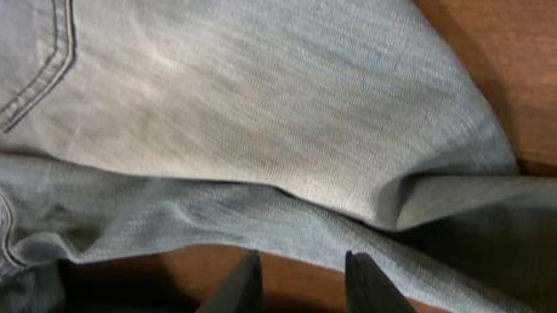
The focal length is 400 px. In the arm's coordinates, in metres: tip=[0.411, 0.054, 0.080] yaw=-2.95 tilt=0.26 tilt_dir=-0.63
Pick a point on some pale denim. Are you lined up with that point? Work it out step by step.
Pale denim: at (202, 89)
Spot straight below the gripper: (339, 184)
Error right in the picture: about -0.067 m
Error up in the picture: about 0.029 m
Picture right, in the arm's axes = (cos(yaw), sin(yaw)) = (cos(-2.95), sin(-2.95)) = (-0.982, -0.190)
Picture up, in the arm's axes = (-sin(yaw), cos(yaw)) = (0.190, -0.982)
Move = error right * picture right + error up * picture up = -0.067 * (-0.982, -0.190) + 0.029 * (0.190, -0.982) = (0.071, -0.016) m
New position = tip + move = (0.411, 0.054) + (0.071, -0.016) = (0.482, 0.038) m
Distance to move = sqrt(0.071^2 + (-0.016)^2) = 0.073 m
Lined up (within 0.02 m)? 0.073 >= 0.02, so no
